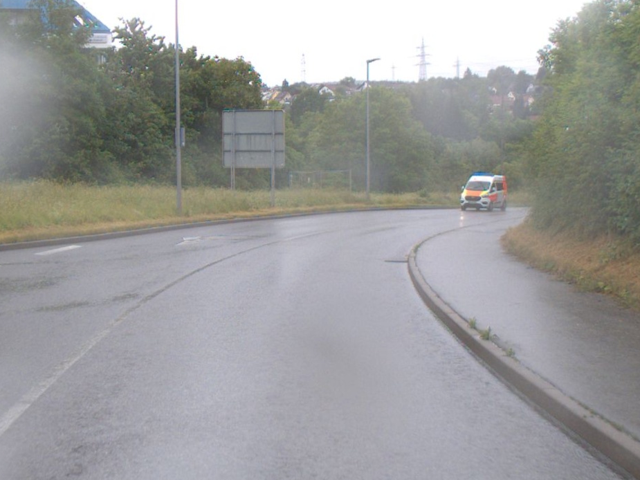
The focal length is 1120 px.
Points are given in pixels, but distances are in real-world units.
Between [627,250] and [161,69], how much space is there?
2239 inches

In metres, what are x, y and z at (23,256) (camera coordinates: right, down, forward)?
(-5.74, 0.32, 21.24)

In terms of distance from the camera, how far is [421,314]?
14.6 meters

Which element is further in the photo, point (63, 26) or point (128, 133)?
point (128, 133)

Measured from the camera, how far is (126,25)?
72.2 metres

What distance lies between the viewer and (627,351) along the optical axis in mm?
10258

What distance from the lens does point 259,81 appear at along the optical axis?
7830 centimetres

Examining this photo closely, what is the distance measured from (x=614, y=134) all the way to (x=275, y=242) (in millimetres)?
13350

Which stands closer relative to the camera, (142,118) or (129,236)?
(129,236)

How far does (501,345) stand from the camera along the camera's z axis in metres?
10.7

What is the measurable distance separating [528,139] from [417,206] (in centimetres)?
4063

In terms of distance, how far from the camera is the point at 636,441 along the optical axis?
22.3 feet

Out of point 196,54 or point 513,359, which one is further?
point 196,54

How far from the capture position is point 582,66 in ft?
86.5

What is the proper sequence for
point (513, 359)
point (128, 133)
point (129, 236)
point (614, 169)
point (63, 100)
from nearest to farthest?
point (513, 359) → point (614, 169) → point (129, 236) → point (63, 100) → point (128, 133)

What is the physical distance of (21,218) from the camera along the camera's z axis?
2606 centimetres

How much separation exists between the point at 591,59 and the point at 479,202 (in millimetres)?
48379

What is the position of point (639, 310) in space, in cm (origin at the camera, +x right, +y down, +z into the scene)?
(368, 77, 1348)

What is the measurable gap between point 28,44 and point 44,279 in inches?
1826

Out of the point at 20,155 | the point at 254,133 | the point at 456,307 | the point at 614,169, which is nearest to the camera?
the point at 456,307

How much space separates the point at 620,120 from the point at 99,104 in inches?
1825

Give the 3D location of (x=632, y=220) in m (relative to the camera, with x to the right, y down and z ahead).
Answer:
(4.68, -0.30, 17.45)

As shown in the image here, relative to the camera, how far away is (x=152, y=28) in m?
71.3
